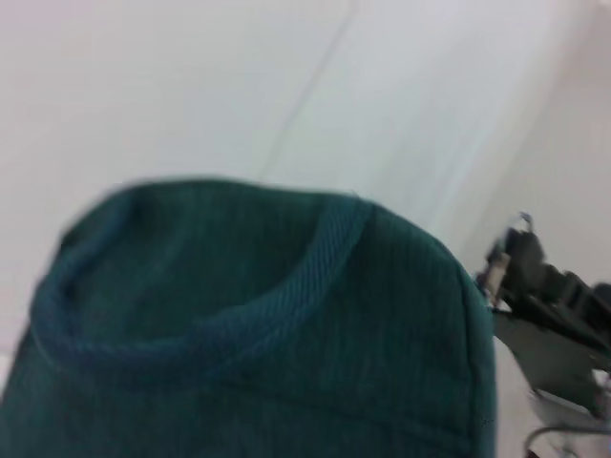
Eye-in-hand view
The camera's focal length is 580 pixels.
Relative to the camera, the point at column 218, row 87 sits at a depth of 54 cm.
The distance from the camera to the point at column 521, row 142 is 146 cm.
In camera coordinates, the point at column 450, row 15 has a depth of 84 cm.
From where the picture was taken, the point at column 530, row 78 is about 128 cm away.
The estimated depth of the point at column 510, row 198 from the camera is 146 cm.
